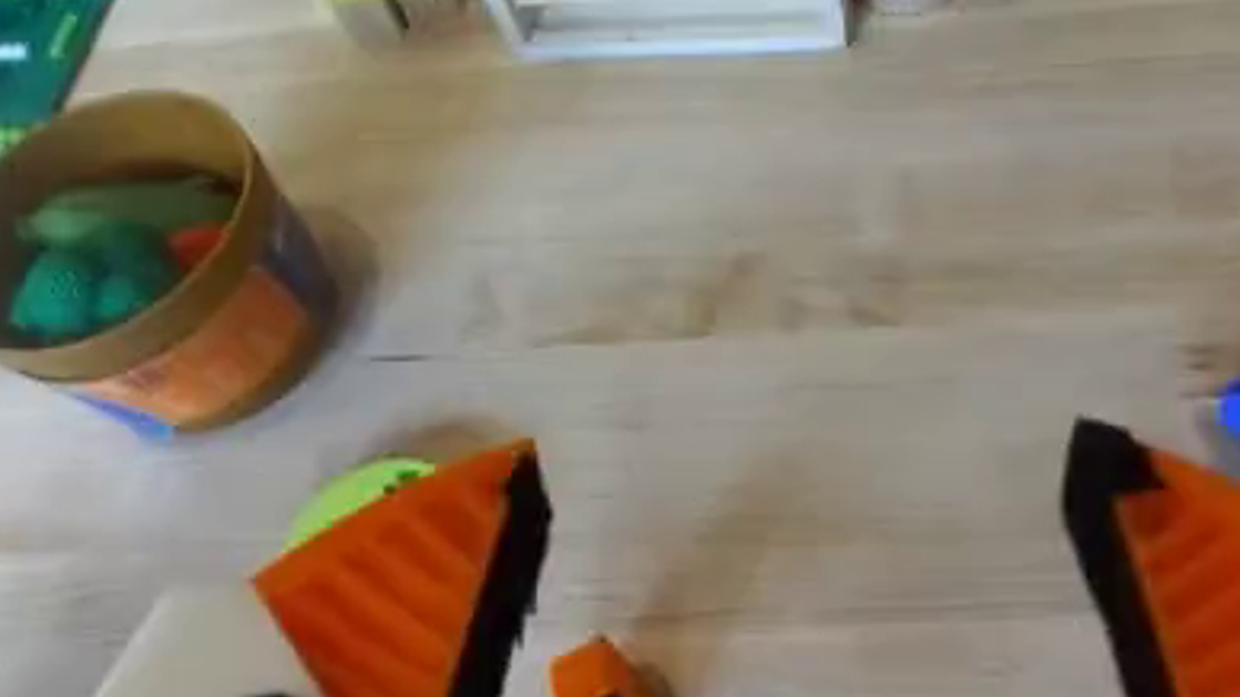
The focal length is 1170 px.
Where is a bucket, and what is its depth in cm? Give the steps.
Location: (202, 359)
Edges: (35, 131), (223, 424)
Size in the image = √((223 - 35)² + (424 - 131)²) = 348 px
True size ≈ 15.7 cm
Distance = focal length · true size / size in the image = 1170 · 15.7 / 348 = 52.8 cm
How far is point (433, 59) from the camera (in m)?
0.66
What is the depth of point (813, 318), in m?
0.54
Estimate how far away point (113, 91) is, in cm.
68.0
